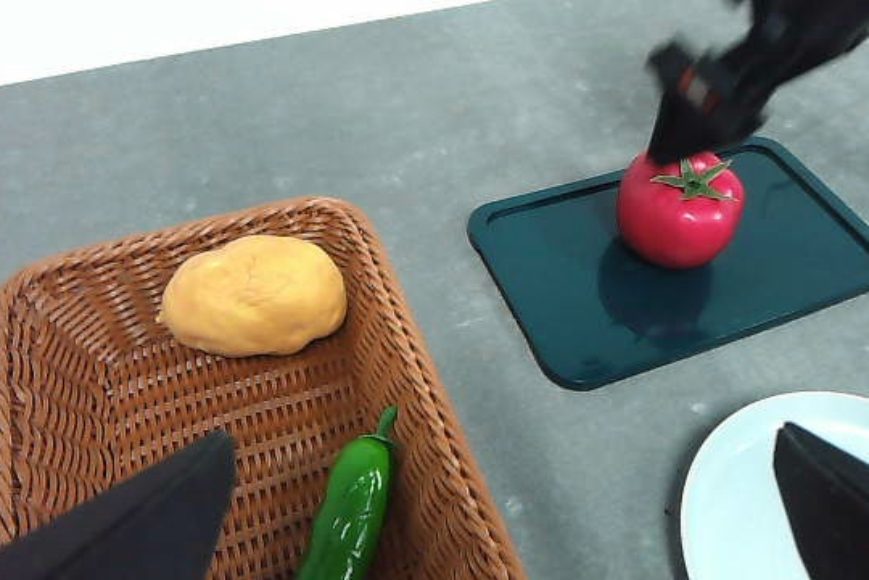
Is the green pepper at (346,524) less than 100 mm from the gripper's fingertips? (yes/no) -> no
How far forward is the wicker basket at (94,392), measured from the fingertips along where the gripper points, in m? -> 0.25 m
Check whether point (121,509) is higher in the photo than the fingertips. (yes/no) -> no
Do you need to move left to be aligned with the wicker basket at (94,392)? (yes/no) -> yes
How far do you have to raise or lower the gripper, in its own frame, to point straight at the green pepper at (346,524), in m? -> 0.15 m down
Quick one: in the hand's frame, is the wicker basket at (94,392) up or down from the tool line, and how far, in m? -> 0.13 m down
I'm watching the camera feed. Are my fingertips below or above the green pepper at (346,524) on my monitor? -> above
